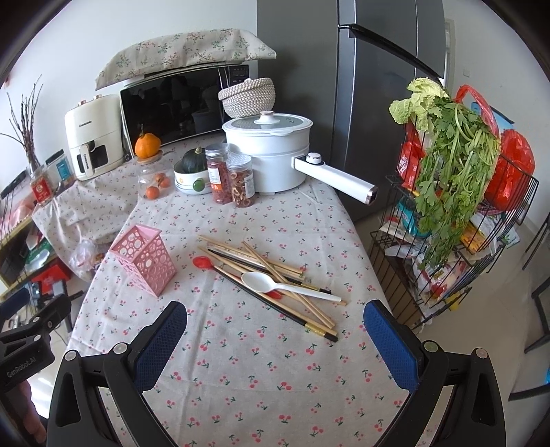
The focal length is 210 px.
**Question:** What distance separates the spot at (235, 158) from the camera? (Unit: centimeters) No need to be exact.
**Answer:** ~45 centimeters.

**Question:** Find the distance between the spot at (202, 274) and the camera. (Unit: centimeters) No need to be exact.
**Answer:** ~37 centimeters.

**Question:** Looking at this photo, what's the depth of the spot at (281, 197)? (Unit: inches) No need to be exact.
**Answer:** ~21 inches.

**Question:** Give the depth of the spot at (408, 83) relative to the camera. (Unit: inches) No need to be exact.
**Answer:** ~21 inches.

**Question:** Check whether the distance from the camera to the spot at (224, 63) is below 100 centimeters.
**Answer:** Yep.

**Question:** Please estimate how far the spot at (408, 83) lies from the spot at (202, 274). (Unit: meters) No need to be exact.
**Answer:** ~0.98 meters.

